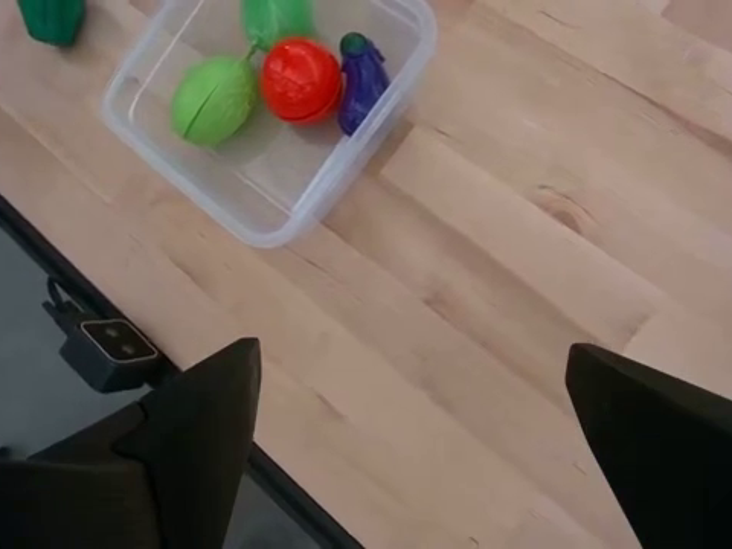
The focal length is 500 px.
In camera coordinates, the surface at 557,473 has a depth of 0.295 metres.
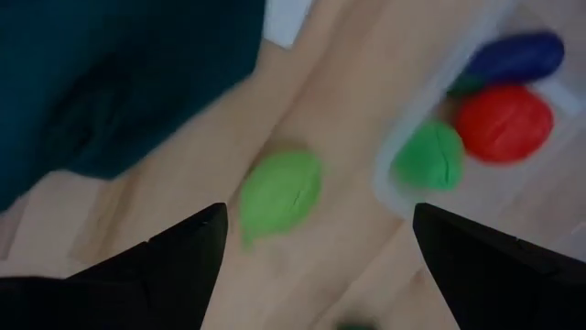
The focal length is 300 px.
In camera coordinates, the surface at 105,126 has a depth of 0.195 metres.
